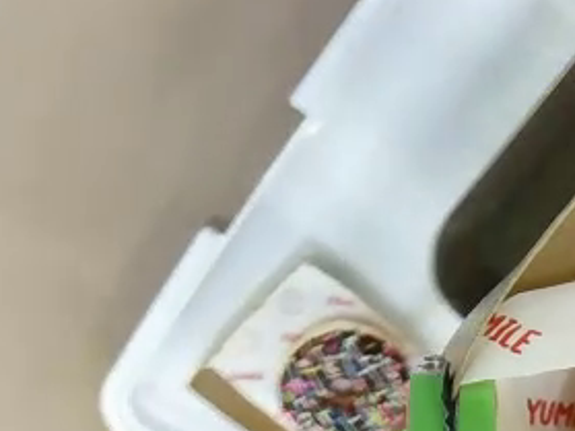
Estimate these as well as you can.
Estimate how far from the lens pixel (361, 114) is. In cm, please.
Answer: Close to 48.4 cm.
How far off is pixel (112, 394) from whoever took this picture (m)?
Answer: That's 0.529 m.
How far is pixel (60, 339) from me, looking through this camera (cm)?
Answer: It's roughly 54.9 cm from the lens.
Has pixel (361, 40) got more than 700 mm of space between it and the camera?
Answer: no
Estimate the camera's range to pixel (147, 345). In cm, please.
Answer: I'd estimate 51.9 cm.
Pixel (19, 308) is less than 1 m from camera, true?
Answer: yes
